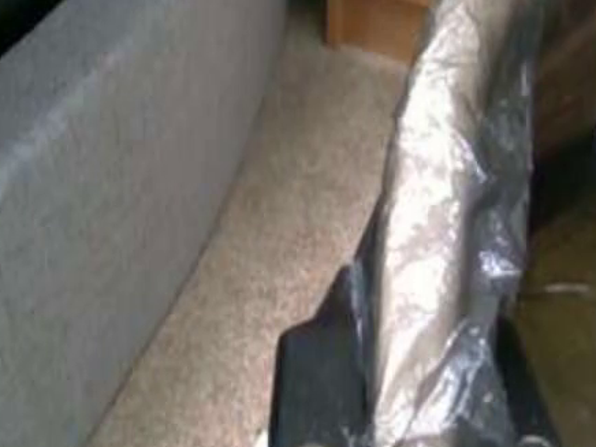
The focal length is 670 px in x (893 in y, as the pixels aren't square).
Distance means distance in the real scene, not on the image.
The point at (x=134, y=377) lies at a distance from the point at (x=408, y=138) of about 432mm.
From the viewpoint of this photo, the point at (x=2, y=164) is 351mm away.
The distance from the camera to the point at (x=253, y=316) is 545mm.
